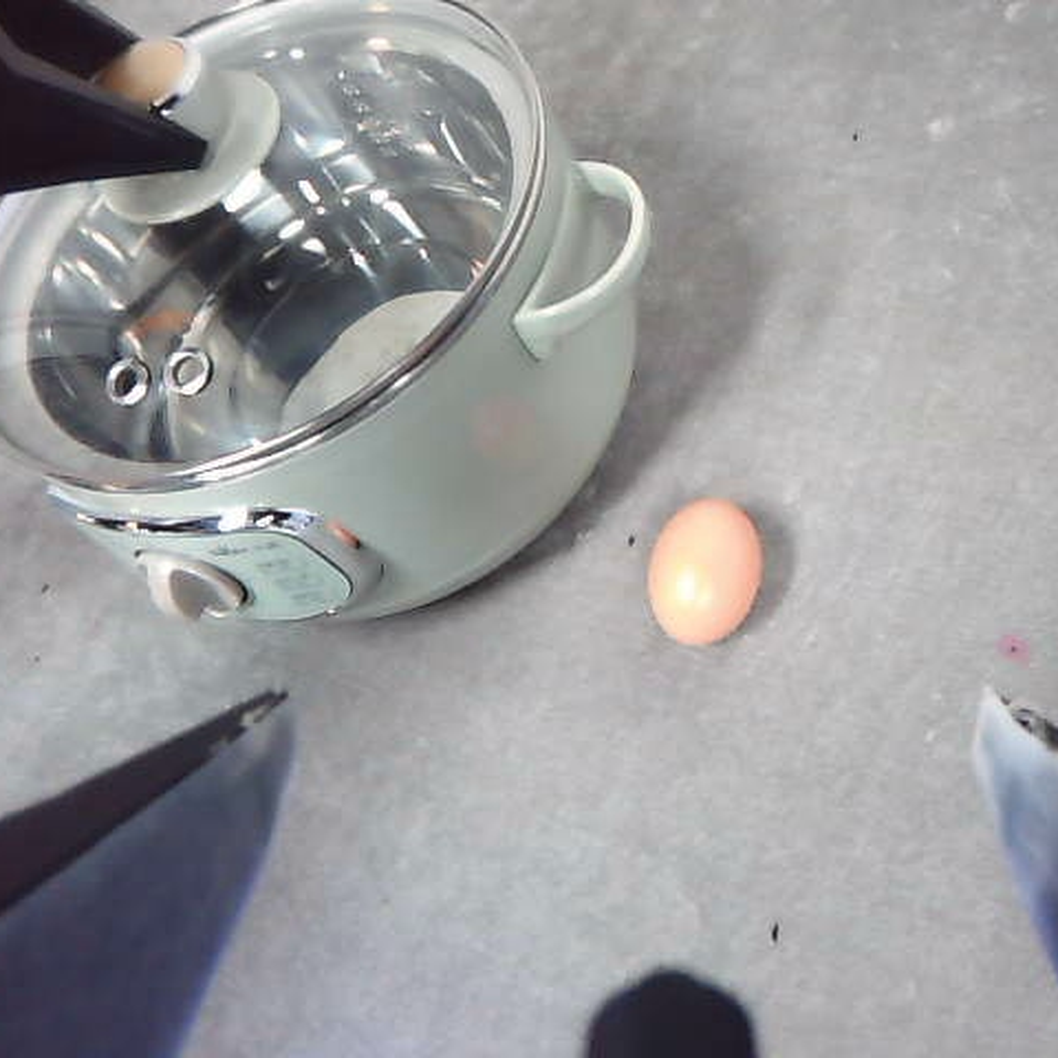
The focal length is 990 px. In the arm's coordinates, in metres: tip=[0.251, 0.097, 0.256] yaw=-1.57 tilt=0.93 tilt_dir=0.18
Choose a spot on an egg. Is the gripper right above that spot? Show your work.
Egg: at (706, 569)
Going straight down, the gripper lands at: (810, 958)
Error right in the picture ≈ -0.026 m
Error up in the picture ≈ 0.129 m
Picture right, in the arm's axes = (cos(yaw), sin(yaw)) = (cos(-1.57), sin(-1.57)) = (0.001, -1.000)
Picture up, in the arm's axes = (-sin(yaw), cos(yaw)) = (1.000, 0.001)
Move = error right × picture right + error up × picture up = -0.026 × (0.001, -1.000) + 0.129 × (1.000, 0.001) = (0.129, 0.026) m
New position = tip + move = (0.251, 0.097) + (0.129, 0.026) = (0.380, 0.123) m
Length of the move = √(0.129² + 0.026²) = 0.132 m
Lined up (within 0.02 m)? 0.132 ≥ 0.02, so no
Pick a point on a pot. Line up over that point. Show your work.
Pot: at (490, 441)
Going straight down, the gripper lands at: (810, 958)
Error right in the picture ≈ -0.095 m
Error up in the picture ≈ 0.161 m
Picture right, in the arm's axes = (cos(yaw), sin(yaw)) = (cos(-1.57), sin(-1.57)) = (0.001, -1.000)
Picture up, in the arm's axes = (-sin(yaw), cos(yaw)) = (1.000, 0.001)
Move = error right × picture right + error up × picture up = -0.095 × (0.001, -1.000) + 0.161 × (1.000, 0.001) = (0.161, 0.095) m
New position = tip + move = (0.251, 0.097) + (0.161, 0.095) = (0.412, 0.192) m
Length of the move = √(0.161² + 0.095²) = 0.187 m
Lined up already (within 0.02 m)? 0.187 ≥ 0.02, so no
